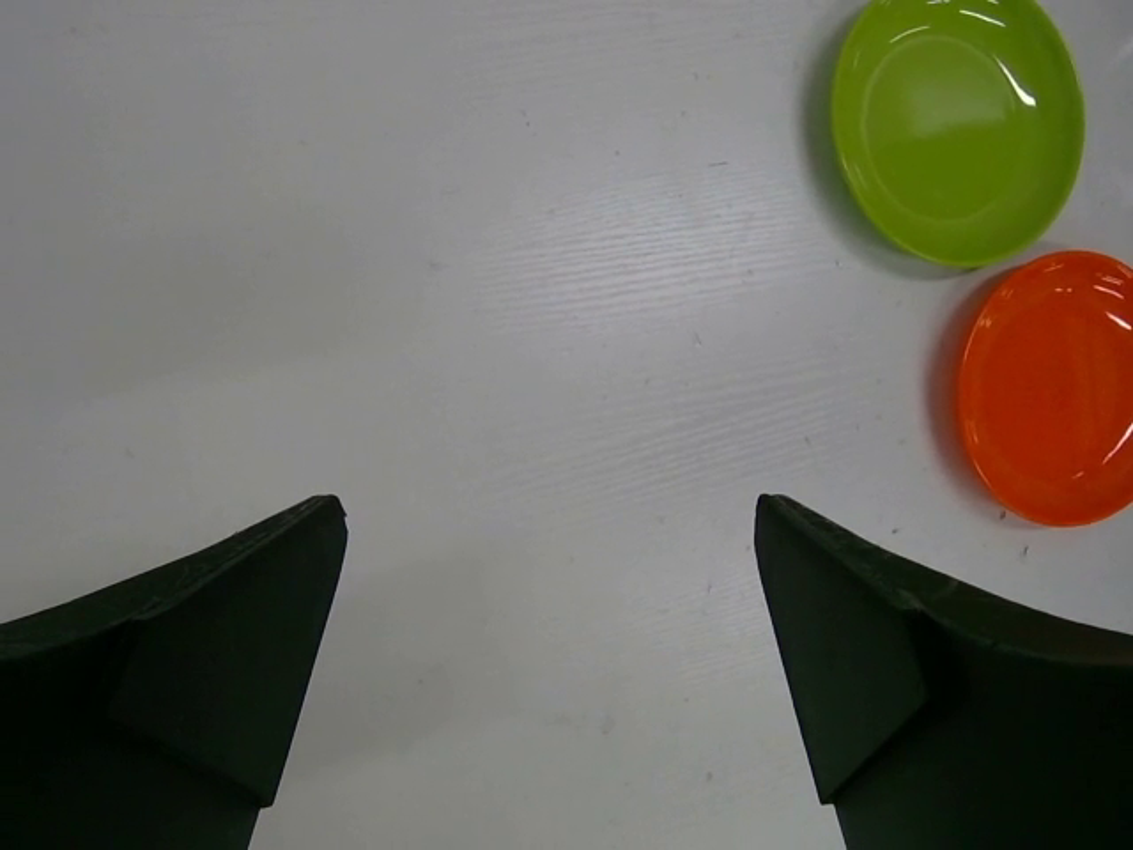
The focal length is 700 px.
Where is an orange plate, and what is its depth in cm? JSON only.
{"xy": [1045, 402], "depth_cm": 38.2}
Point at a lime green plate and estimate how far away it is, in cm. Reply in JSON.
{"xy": [958, 96], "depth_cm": 36.3}
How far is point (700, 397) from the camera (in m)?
0.346
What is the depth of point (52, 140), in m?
0.283
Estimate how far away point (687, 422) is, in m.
0.345
